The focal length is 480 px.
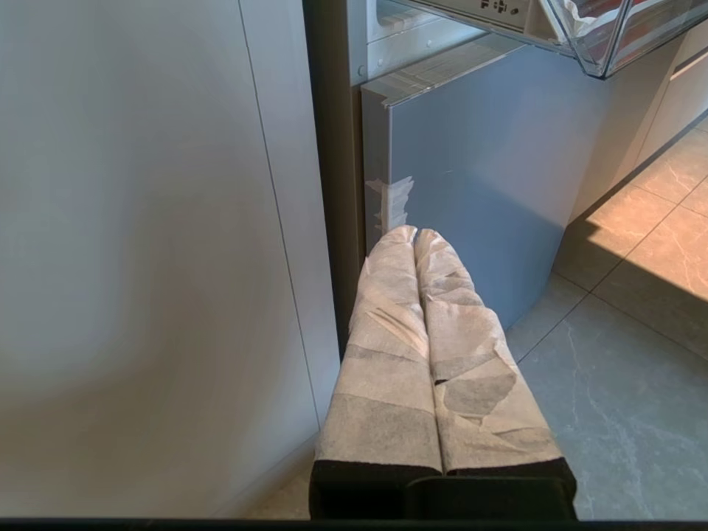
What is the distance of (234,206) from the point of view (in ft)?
1.684

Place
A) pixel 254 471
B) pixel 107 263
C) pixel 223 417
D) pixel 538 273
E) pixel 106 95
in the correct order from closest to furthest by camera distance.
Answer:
1. pixel 106 95
2. pixel 107 263
3. pixel 223 417
4. pixel 254 471
5. pixel 538 273

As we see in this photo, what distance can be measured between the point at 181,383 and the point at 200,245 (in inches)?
7.60

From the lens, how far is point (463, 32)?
601 mm

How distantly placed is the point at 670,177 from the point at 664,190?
0.100 m

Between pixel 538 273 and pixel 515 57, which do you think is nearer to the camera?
pixel 515 57

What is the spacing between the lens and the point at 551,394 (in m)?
1.101

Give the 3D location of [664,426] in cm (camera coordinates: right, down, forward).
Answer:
(68.6, 35.6, 102.8)

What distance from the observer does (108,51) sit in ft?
1.174

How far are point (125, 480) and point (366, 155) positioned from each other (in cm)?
50.1

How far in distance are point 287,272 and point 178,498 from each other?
0.390 m

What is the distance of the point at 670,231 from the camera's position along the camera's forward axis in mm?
1483

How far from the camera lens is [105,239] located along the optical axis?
1.413 ft

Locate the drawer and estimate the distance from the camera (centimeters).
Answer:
(608, 36), 38.1 centimeters

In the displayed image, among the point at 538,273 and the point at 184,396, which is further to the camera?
the point at 538,273

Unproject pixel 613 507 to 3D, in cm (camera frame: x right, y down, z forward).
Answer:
(51.2, 47.7, 91.9)

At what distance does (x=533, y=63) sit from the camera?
24.72 inches

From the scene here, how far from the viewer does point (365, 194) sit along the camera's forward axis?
23.50 inches
